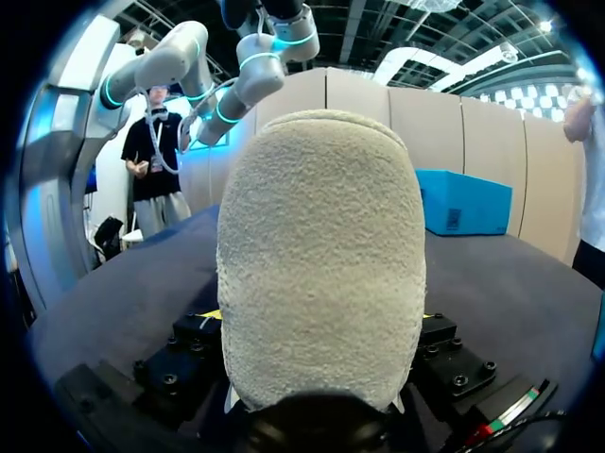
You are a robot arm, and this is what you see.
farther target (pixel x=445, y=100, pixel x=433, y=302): pixel x=445, y=100
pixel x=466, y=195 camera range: 1.1 ft
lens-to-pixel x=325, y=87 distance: 4.5 ft
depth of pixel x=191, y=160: 5.6 ft
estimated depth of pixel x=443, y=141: 5.0 ft
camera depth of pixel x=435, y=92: 4.5 ft
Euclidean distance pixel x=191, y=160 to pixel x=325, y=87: 5.0 ft
